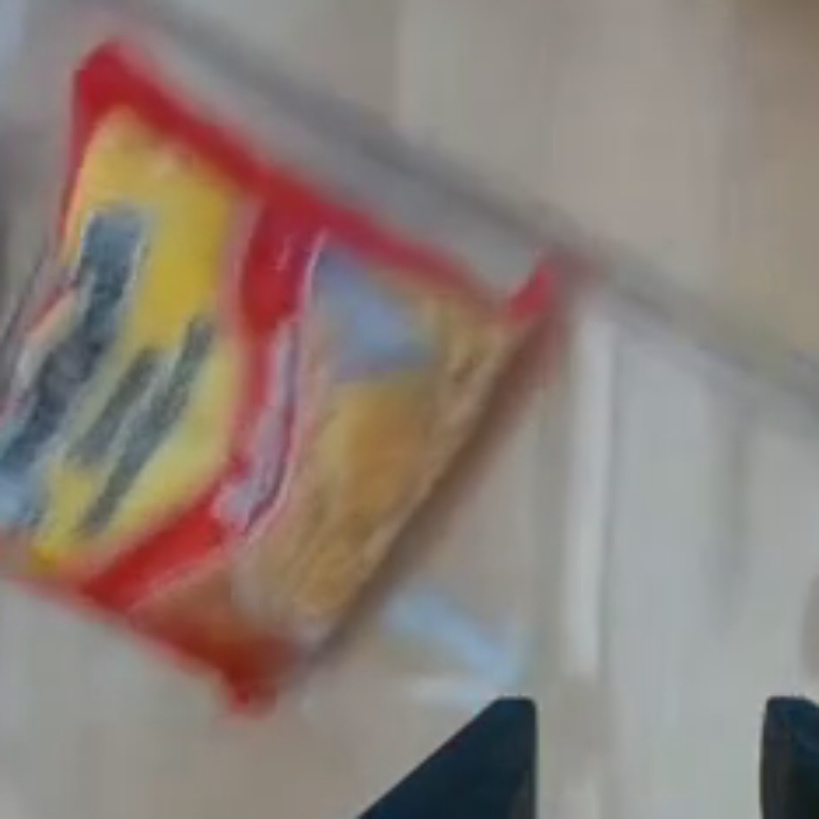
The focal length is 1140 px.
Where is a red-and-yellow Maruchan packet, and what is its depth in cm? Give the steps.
Position in the image: (267, 351)
Endpoints: (104, 609), (315, 190)
Size in the image = √((315 − 104)² + (609 − 190)²) = 469 px
Actual size ≈ 12.7 cm
Depth = focal length × actual size / size in the image = 1140 × 12.7 / 469 = 30.9 cm
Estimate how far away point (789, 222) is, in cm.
27.3
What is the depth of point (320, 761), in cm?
32.8
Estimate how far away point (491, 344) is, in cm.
29.7
